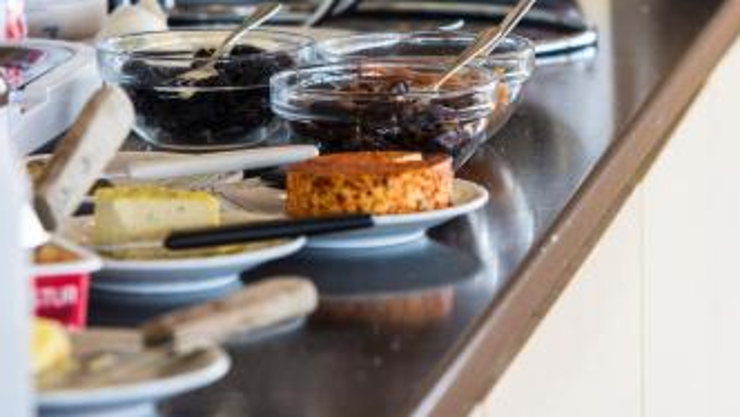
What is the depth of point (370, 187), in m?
1.450
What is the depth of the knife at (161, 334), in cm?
123.7
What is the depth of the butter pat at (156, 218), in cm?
138.3
